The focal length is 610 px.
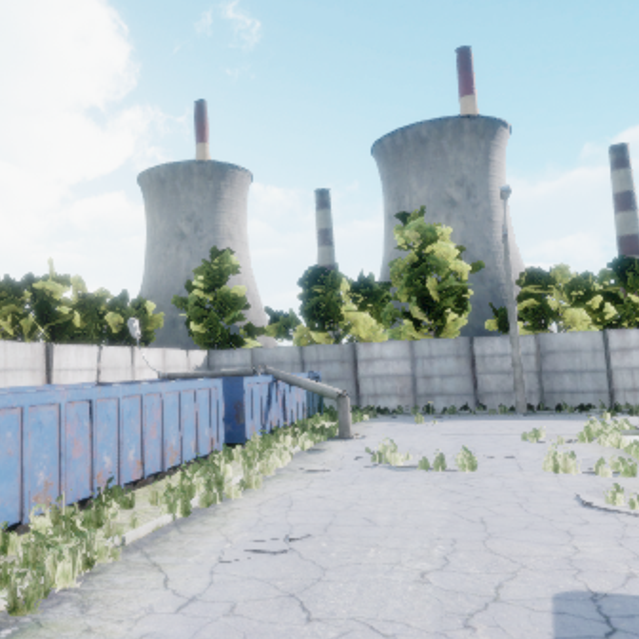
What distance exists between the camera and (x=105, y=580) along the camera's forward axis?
7284 mm

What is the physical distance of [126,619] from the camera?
6.17 m

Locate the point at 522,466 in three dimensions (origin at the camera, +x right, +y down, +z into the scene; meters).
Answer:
(4.62, 3.49, 15.51)

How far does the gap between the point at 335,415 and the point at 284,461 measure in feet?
41.4

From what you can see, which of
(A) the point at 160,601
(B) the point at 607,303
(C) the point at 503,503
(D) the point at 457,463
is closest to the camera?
(A) the point at 160,601

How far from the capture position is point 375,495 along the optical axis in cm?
1231

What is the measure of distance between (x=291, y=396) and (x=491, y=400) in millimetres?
11575

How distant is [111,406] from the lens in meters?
11.9

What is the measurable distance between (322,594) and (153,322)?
89.7 ft

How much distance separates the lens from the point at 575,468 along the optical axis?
14447 millimetres

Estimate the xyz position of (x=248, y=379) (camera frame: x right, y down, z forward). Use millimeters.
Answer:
(-2473, 1990, 19966)

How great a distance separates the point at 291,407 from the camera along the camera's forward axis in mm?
25060

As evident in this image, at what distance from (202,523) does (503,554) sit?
4586 millimetres

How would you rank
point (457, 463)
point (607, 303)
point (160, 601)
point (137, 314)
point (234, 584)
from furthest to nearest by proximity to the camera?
point (607, 303) > point (137, 314) > point (457, 463) > point (234, 584) > point (160, 601)

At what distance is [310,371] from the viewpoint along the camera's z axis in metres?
31.0

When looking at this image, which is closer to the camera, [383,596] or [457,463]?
[383,596]

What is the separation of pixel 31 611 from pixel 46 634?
0.61 m

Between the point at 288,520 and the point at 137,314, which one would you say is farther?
the point at 137,314

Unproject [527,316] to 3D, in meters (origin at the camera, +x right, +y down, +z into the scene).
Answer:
(10.54, -0.16, 34.15)

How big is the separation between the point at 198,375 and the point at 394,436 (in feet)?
25.0

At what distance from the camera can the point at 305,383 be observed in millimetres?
22494

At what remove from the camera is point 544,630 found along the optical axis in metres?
6.20

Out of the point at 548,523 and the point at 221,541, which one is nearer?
the point at 221,541
